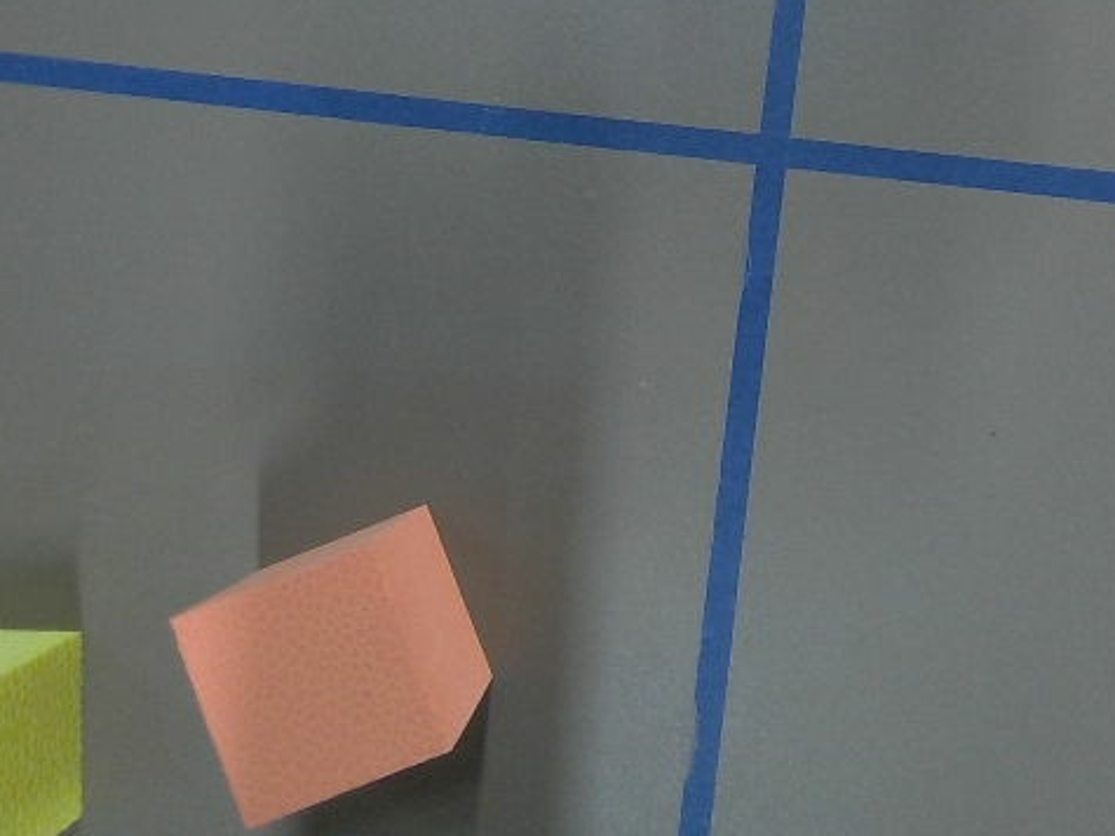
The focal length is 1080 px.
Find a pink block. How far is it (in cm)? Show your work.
Pixel: (336, 665)
Opposite edges: (204, 719), (469, 616)
Apparent span = sqrt((469 - 204)^2 + (719 - 616)^2) = 284 px
True span ≈ 8.1 cm
Distance from the camera = focal length * true span / apparent span = 1080 * 8.1 / 284 = 30.8 cm
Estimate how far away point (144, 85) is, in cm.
36.2
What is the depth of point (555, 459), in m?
0.356
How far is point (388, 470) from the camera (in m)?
0.357
